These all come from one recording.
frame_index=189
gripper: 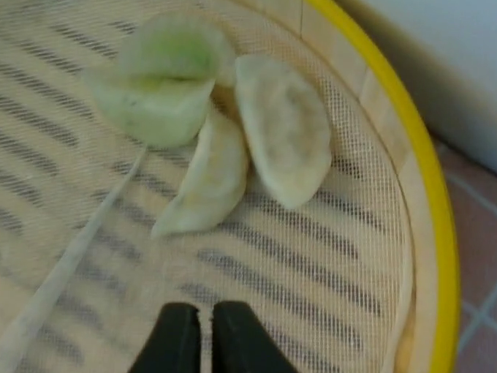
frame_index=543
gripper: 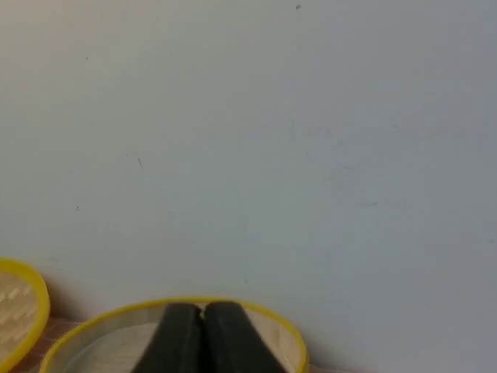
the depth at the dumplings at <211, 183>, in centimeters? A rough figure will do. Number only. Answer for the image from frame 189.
25

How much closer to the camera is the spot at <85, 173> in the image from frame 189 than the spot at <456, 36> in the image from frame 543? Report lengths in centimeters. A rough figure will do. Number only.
22

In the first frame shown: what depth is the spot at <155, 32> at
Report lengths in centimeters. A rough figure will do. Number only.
27

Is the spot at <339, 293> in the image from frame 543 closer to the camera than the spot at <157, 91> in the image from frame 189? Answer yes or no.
No

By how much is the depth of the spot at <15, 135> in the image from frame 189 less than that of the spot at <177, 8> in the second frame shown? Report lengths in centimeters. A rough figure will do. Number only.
28

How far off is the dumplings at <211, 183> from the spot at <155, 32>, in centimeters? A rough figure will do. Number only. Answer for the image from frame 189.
7

